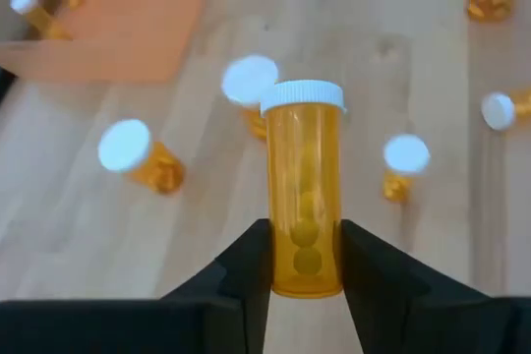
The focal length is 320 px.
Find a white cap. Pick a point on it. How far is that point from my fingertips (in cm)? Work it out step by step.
Where the fingertips would meet: at (306, 235), depth ≈ 11.0 cm
White cap: at (124, 146), depth ≈ 24.3 cm
Ahead = object depth − fingertip depth = 24.3 − 11.0 = 13.3 cm
Right of the fingertips ≈ -12.7 cm
Down from the fingertips ≈ -4.5 cm
Total distance = √(ahead² + right² + down²) = √(13.3² + (-12.7)² + (-4.5)²) = 18.9 cm
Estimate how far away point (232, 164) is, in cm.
29.2
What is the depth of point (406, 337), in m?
0.06
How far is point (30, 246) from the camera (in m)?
0.31
